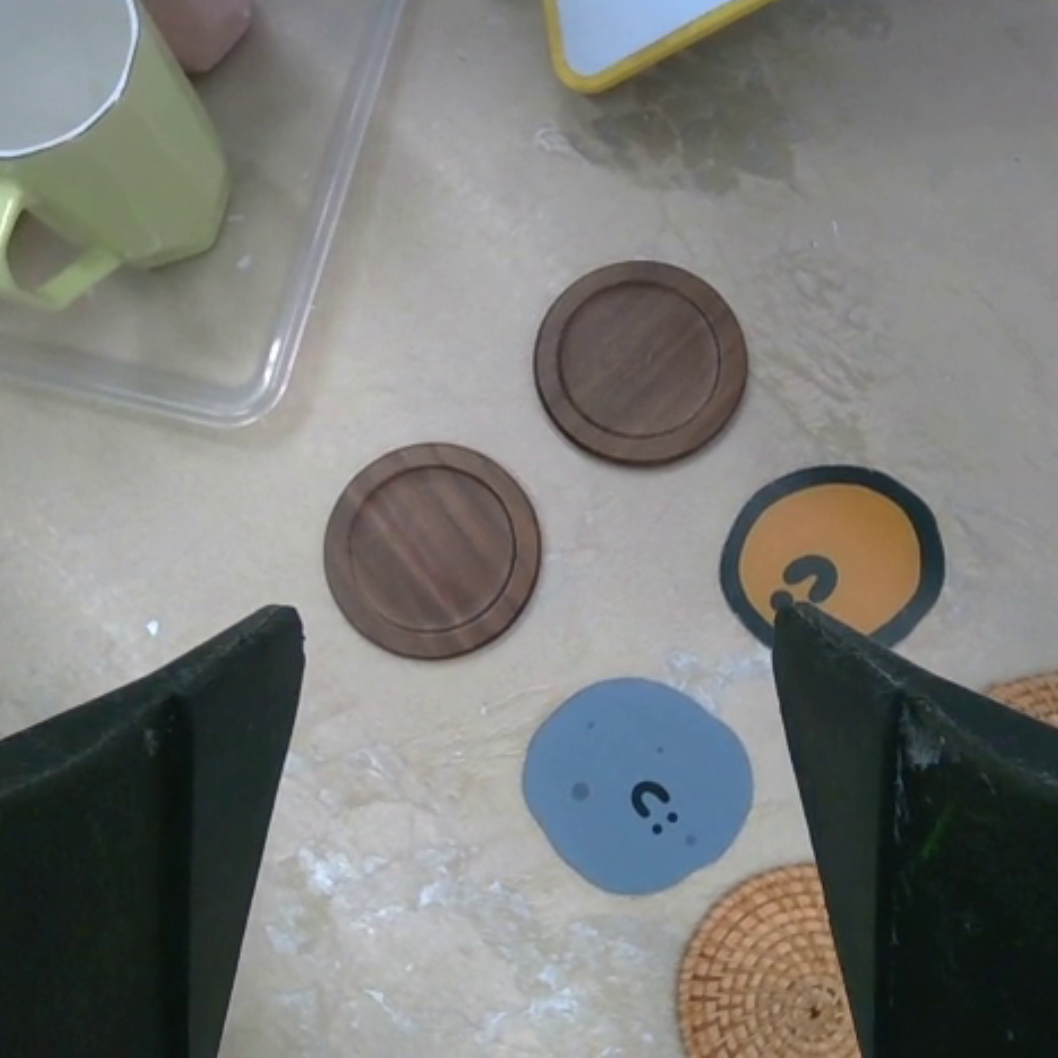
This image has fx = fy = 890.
40 mm of clearance, enough for the blue-grey coaster near <635, 780>?
no
Please report the distance between the lens and the blue-grey coaster near <635, 780>. A rough figure will do.
357 mm
How far back from the lens is the cup near <41, 73>? A rough figure will do.
330 mm
